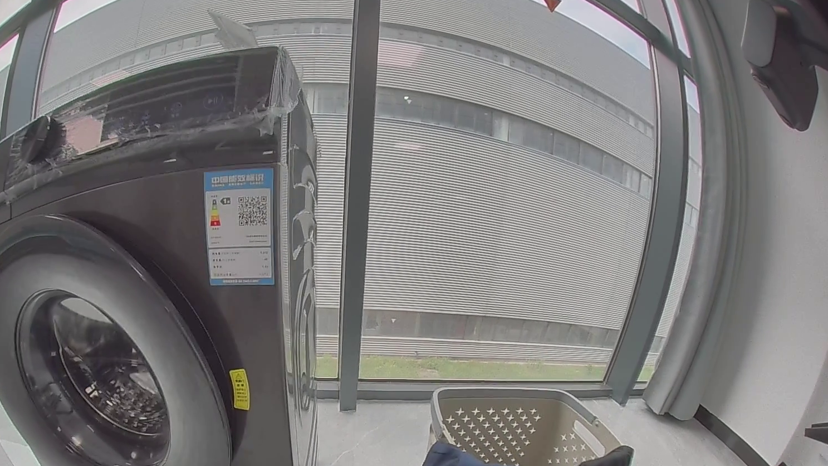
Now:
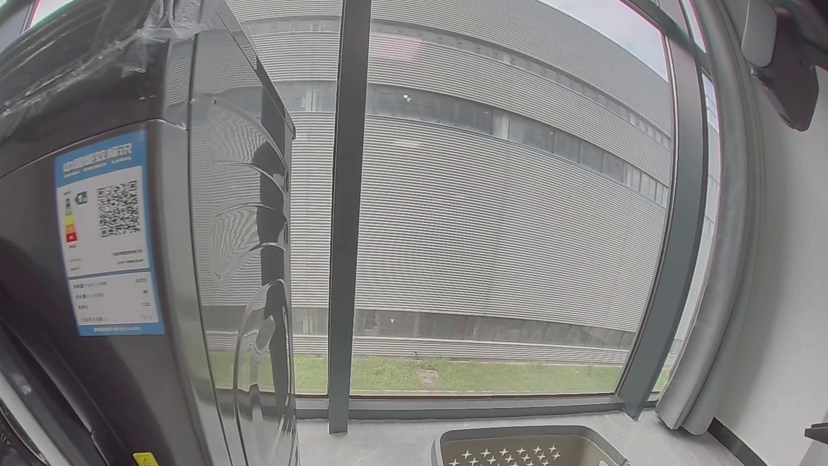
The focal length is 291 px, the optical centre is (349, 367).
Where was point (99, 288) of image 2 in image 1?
[232, 255]
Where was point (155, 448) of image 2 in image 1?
[248, 367]
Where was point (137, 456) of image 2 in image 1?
[233, 372]
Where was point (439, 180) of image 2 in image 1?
[437, 187]
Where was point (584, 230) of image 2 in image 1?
[569, 230]
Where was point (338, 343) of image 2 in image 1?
[349, 334]
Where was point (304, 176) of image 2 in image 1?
[315, 178]
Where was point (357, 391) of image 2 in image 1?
[365, 376]
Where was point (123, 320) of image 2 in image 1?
[247, 276]
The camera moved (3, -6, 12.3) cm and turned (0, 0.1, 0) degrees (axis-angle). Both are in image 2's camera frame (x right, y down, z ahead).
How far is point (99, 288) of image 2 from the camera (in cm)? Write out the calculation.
Same point in image 1: (232, 255)
Lens distortion: too large to triangulate
Depth by eye: about 13.0 cm
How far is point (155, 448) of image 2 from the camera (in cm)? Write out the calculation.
Same point in image 1: (248, 367)
Lens distortion: too large to triangulate
Depth by eye: about 18.5 cm
